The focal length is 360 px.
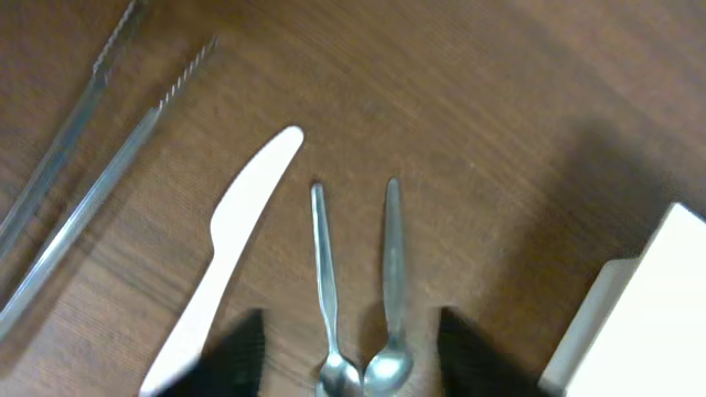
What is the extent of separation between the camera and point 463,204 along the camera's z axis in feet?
0.733

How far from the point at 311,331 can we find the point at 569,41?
0.809ft

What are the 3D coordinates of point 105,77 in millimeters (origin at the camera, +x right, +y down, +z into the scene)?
(-136, -66, 193)

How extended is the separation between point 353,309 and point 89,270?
5.76 inches

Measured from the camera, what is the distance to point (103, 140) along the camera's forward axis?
0.192 m

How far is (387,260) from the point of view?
215mm

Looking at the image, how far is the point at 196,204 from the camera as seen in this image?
7.86 inches

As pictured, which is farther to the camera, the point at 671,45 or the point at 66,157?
the point at 671,45

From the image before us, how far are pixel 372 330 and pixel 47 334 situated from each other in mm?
176

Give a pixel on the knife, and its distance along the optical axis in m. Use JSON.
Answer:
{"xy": [221, 265], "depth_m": 0.201}

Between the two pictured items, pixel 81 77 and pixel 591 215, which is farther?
pixel 591 215

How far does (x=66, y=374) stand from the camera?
19.0cm

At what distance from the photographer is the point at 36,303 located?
188mm

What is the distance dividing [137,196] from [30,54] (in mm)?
92

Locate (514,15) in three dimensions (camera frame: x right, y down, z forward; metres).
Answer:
(0.102, -0.117, 0.227)

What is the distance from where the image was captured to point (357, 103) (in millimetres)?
213

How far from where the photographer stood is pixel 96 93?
19.2 cm
